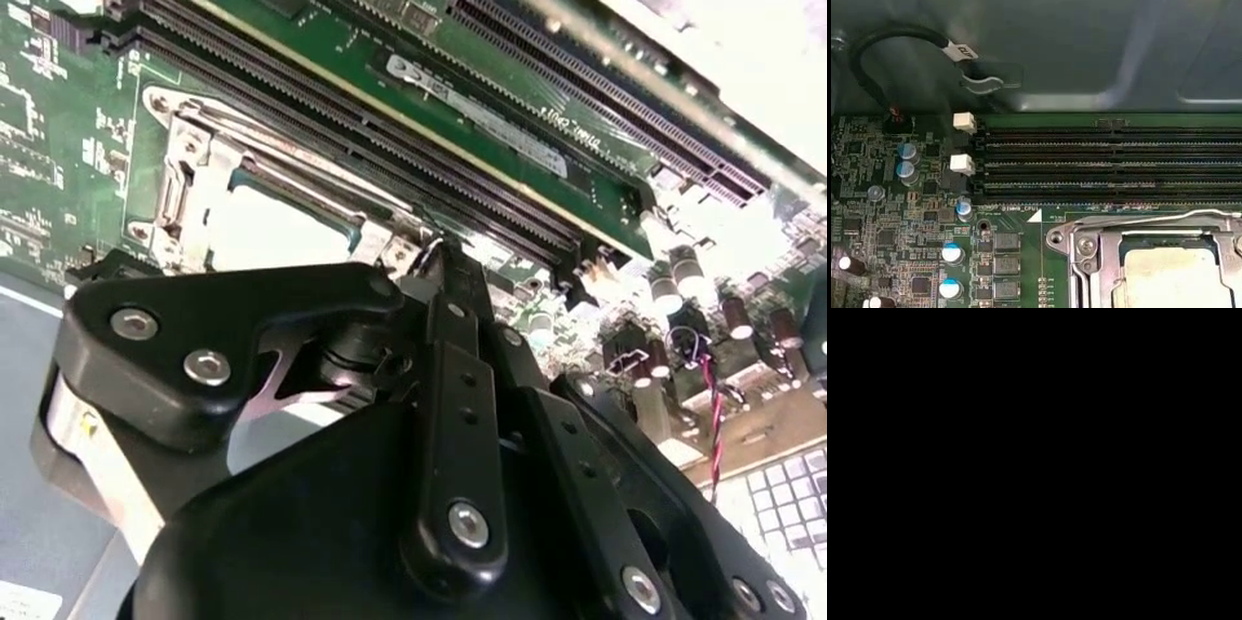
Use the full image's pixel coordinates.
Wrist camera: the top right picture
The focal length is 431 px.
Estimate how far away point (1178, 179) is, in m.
0.198
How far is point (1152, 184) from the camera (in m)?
0.198
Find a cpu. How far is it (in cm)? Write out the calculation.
Pixel: (1173, 302)
Edges: (1112, 302), (1232, 302)
Apparent span = 1232 − 1112 = 120 px
Actual span ≈ 5.0 cm
Depth = focal length × actual span ÷ apparent span = 431 × 5.0 ÷ 120 = 18.0 cm
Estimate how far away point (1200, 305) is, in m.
0.175
